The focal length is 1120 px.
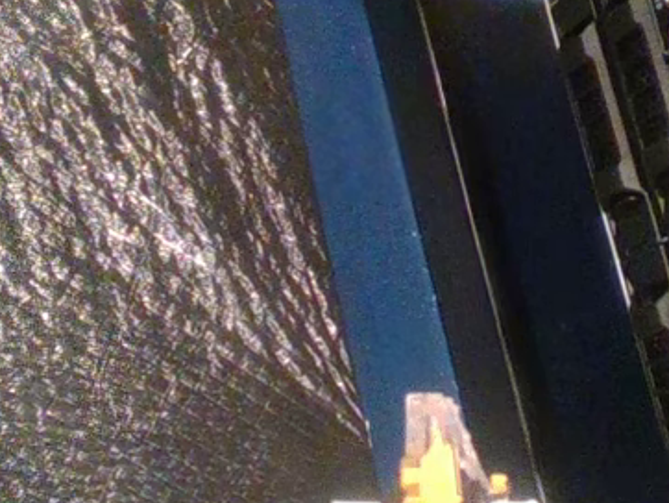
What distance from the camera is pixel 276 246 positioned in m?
0.482

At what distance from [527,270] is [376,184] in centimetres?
8.8

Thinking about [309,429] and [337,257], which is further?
[337,257]

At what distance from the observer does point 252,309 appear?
0.469 meters

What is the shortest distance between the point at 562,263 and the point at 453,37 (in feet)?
0.428

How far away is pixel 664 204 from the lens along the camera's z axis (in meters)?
0.418

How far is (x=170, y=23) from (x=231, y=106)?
0.041 metres

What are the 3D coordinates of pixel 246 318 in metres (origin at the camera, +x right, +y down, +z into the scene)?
(-0.036, 0.028, 0.467)

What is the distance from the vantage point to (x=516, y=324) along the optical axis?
547 millimetres

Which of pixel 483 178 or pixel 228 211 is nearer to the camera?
pixel 228 211

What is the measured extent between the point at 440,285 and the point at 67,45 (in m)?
0.213

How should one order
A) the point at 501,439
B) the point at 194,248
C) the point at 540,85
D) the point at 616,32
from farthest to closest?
the point at 540,85 > the point at 501,439 > the point at 194,248 > the point at 616,32

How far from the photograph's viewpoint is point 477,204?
0.556m

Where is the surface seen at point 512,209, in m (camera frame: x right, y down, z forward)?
(0.090, -0.021, 0.567)

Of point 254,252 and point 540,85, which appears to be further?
point 540,85

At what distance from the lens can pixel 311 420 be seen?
469 mm

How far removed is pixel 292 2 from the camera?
57.6 cm

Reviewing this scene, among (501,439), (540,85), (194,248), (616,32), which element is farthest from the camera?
(540,85)

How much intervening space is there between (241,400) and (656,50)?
21.1cm

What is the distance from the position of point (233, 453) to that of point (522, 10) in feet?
1.011

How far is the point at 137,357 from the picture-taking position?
1.449 feet

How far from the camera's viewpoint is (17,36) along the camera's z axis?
448mm

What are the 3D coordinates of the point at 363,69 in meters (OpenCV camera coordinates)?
(0.015, -0.094, 0.586)
